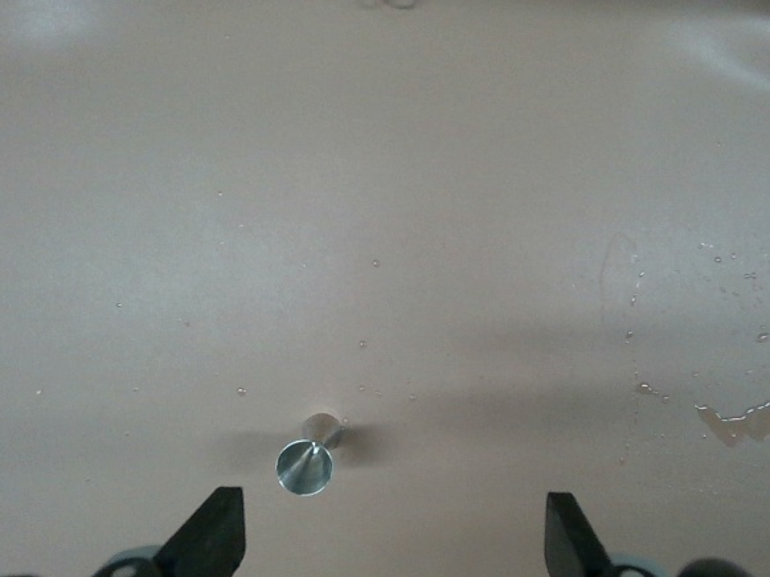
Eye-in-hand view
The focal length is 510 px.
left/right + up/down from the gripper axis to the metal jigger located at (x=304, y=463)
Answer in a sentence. The alignment correction needed for the metal jigger located at (x=304, y=463) in the tool frame is 0.094 m to the left and 0.080 m down.
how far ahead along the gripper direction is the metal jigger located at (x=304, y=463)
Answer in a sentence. The axial distance from the jaws to the metal jigger located at (x=304, y=463) is 0.264 m.
